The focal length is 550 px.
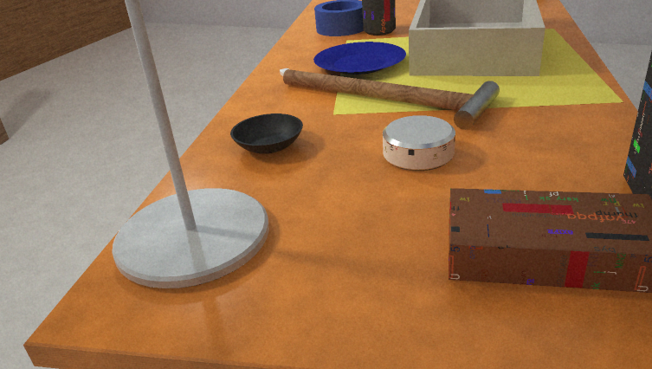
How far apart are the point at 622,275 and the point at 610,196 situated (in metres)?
0.085

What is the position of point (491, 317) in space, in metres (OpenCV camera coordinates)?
(0.130, 0.105, 0.431)

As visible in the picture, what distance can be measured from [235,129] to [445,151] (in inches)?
10.76

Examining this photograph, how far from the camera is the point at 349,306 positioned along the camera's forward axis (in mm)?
455

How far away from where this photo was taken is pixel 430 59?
872 millimetres

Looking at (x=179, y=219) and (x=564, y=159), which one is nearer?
(x=179, y=219)

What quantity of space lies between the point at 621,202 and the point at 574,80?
39.5 cm

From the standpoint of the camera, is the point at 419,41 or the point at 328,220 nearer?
the point at 328,220

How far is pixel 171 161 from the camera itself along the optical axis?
503mm

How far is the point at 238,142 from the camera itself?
0.680m

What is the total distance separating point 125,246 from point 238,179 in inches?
6.48

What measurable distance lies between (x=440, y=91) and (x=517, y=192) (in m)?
0.291

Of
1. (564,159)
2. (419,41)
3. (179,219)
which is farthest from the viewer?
(419,41)

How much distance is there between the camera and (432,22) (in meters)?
1.126

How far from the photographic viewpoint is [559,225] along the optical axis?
459 millimetres

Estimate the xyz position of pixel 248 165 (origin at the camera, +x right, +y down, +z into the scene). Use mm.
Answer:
(-97, -23, 678)

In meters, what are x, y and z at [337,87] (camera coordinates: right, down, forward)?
(0.017, -0.150, 0.841)

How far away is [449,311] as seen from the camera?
440 millimetres

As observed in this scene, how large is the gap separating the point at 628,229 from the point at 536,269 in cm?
8.1

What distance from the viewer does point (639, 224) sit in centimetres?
45.1

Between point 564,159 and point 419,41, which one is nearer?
point 564,159

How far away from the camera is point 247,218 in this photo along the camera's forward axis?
0.553m

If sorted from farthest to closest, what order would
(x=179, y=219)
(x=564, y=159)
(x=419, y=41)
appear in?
1. (x=419, y=41)
2. (x=564, y=159)
3. (x=179, y=219)
